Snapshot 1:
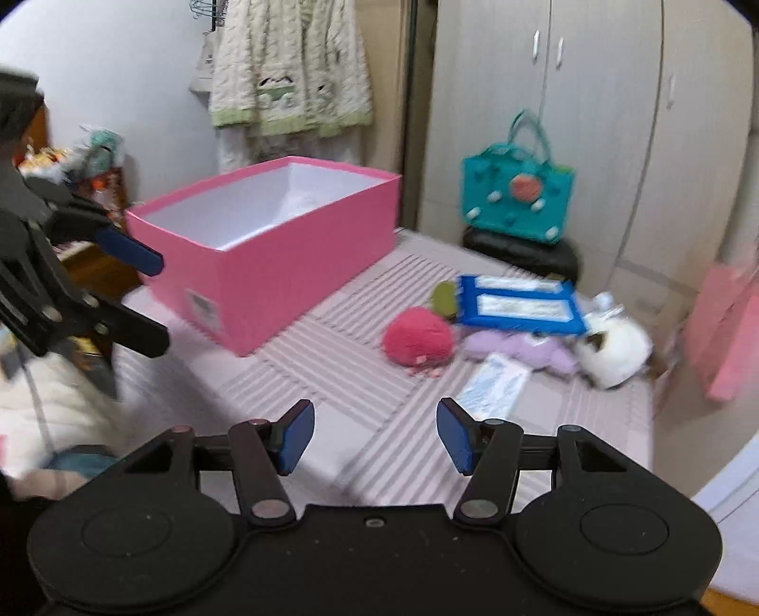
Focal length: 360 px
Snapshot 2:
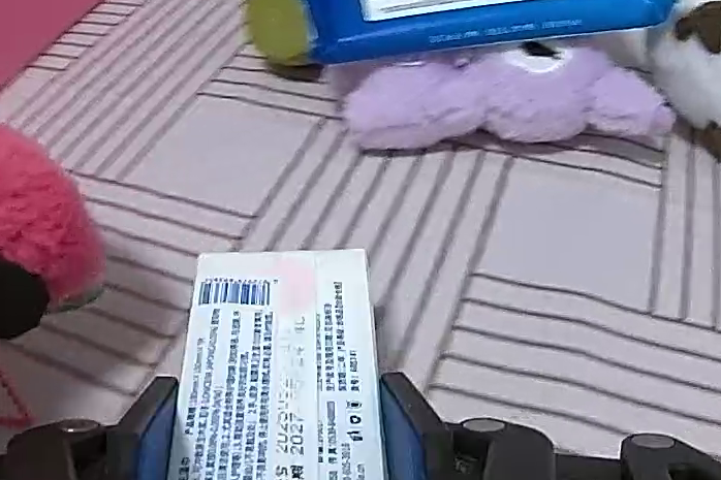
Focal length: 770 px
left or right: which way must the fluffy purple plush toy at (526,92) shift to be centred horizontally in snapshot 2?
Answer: left
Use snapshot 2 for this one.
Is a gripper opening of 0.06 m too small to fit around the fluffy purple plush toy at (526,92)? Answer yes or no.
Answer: no
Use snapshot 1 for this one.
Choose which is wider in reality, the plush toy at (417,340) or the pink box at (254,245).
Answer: the pink box
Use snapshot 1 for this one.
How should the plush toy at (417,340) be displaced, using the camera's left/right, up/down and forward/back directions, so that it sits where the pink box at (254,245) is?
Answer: 0.133 m left / 0.078 m up / 0.033 m back
